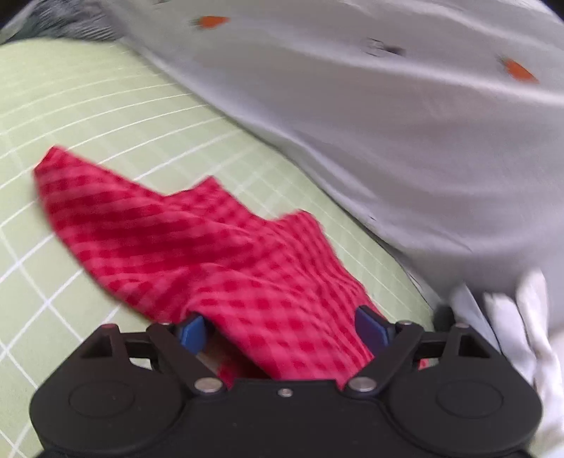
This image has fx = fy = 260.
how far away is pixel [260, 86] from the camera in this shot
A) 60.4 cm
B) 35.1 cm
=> B)
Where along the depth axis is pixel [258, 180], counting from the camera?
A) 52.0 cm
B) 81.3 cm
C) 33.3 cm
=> C)
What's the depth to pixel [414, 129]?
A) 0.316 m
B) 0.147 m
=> A)
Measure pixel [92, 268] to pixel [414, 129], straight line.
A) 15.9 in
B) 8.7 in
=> A)
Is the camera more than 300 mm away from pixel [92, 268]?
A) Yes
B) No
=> B)
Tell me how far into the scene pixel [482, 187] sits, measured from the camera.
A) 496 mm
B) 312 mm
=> B)
